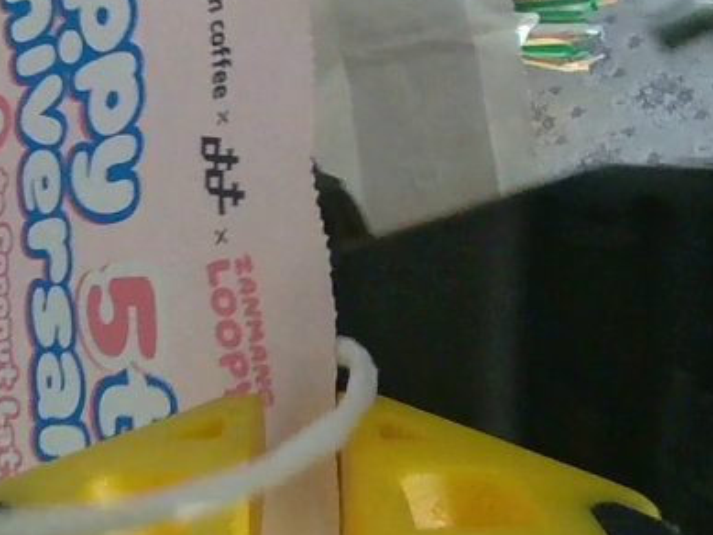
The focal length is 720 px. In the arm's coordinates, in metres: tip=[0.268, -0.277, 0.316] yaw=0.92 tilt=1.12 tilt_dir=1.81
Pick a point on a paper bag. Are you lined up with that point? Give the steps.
Paper bag: pixel (6, 209)
Where the gripper would land if it went straight down: (98, 428)
Offset right in the image ≈ -0.014 m
Offset up in the image ≈ 0.035 m
Image right, in the arm's axes = (cos(yaw), sin(yaw)) = (cos(0.92), sin(0.92)) = (0.606, 0.796)
Image up, in the arm's axes = (-sin(yaw), cos(yaw)) = (-0.796, 0.606)
Move = offset right · image right + offset up · image up = -0.014 · (0.606, 0.796) + 0.035 · (-0.796, 0.606) = (-0.036, 0.010) m
Target = tip + move = (0.268, -0.277) + (-0.036, 0.010) = (0.232, -0.267) m
Distance to move = √((-0.036)² + 0.010²) = 0.037 m
Lined up (within 0.02 m)? 0.037 ≥ 0.02, so no
